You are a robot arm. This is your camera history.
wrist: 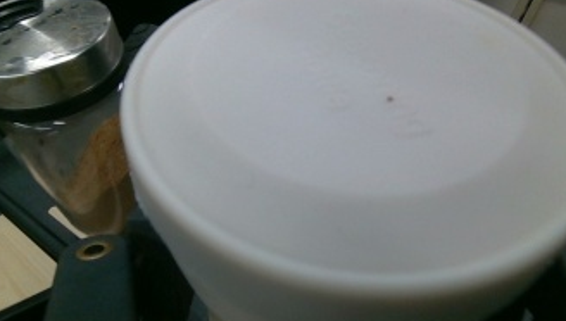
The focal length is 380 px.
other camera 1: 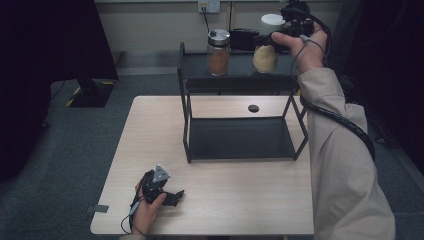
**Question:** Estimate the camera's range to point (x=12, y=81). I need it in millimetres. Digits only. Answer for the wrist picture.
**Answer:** 139

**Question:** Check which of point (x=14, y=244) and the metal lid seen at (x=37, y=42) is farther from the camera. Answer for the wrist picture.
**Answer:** point (x=14, y=244)

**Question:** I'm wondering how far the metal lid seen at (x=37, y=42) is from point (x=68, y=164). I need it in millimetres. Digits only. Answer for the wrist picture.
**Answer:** 54

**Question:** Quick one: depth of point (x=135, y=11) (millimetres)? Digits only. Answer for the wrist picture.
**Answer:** 1438

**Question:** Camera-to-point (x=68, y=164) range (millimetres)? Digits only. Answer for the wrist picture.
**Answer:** 170

